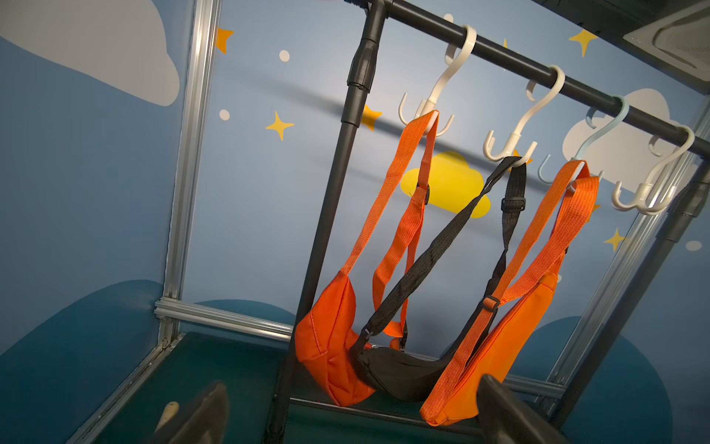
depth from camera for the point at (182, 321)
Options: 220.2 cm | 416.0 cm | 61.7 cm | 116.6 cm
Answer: 61.7 cm
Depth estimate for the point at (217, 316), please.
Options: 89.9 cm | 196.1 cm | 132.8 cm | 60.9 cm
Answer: 60.9 cm
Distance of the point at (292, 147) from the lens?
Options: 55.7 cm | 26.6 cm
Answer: 55.7 cm
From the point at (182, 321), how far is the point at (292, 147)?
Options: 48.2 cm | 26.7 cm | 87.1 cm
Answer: 48.2 cm
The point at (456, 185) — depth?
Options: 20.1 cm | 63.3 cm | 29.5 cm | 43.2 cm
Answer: 63.3 cm
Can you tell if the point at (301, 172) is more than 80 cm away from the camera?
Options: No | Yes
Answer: No
